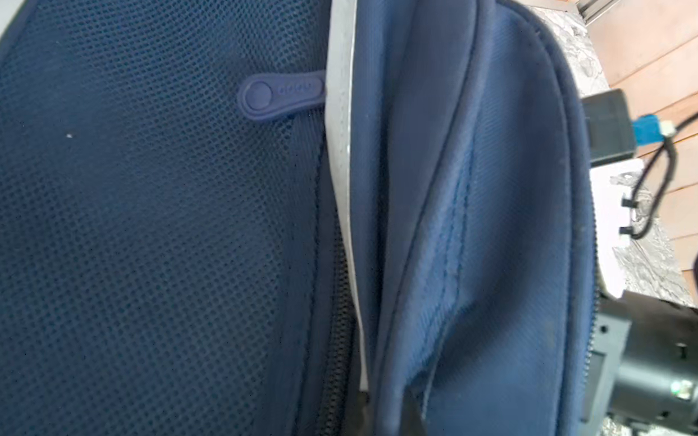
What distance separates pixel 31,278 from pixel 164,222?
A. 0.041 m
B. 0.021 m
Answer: A.
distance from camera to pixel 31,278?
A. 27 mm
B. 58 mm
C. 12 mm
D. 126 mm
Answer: D.
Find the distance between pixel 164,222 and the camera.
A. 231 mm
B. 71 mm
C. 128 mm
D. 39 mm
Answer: C.
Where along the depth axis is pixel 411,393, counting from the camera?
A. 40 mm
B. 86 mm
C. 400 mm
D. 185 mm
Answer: B.
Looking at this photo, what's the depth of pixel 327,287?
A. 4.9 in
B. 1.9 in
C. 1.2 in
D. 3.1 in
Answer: A.
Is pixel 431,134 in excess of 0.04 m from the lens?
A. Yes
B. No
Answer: A.
